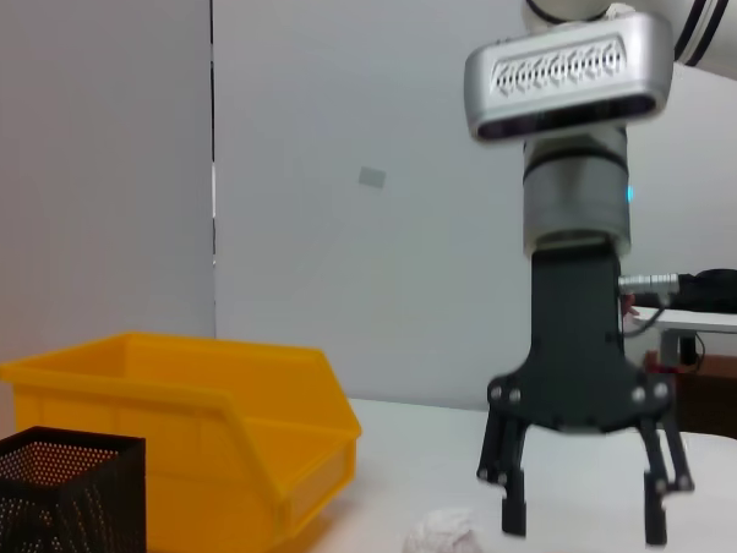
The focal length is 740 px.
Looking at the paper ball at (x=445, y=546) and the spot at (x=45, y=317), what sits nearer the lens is the paper ball at (x=445, y=546).
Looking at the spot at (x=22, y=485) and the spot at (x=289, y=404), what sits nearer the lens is the spot at (x=22, y=485).
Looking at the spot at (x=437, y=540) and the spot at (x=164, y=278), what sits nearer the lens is the spot at (x=437, y=540).
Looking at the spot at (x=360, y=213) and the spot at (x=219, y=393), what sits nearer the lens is the spot at (x=219, y=393).
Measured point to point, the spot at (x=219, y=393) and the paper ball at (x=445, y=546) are eighteen centimetres apart.
